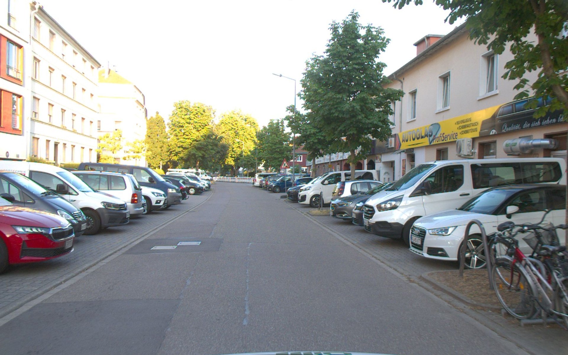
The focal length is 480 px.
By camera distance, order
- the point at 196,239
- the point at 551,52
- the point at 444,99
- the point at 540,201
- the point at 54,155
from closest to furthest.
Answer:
1. the point at 551,52
2. the point at 540,201
3. the point at 196,239
4. the point at 444,99
5. the point at 54,155

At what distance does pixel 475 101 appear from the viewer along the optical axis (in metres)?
20.3

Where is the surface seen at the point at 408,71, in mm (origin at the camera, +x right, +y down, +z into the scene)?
(7224, -5906, 28807)

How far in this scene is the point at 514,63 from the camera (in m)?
7.28

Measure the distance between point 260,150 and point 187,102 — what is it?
19.6 meters

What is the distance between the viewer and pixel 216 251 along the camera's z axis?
10.3 m

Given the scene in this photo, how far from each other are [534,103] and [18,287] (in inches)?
327

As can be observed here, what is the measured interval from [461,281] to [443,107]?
18463 millimetres

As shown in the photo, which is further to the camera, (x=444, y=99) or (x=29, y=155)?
(x=29, y=155)

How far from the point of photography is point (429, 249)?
873cm

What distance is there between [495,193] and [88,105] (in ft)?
170

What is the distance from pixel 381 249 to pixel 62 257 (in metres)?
6.78

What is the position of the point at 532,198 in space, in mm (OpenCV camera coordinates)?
(4492, 429, 8807)

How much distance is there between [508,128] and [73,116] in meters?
43.1

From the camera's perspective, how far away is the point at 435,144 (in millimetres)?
23944

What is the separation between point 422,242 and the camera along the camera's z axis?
8927 mm

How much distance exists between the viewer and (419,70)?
27121 mm

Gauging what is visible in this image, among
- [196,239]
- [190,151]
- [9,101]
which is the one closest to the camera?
[196,239]

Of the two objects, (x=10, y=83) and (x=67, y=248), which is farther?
(x=10, y=83)

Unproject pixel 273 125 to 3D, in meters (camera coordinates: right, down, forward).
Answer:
(-1.93, -5.88, 59.64)

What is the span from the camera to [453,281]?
7.45m

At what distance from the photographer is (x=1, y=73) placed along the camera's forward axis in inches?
1283

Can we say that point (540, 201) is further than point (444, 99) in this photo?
No
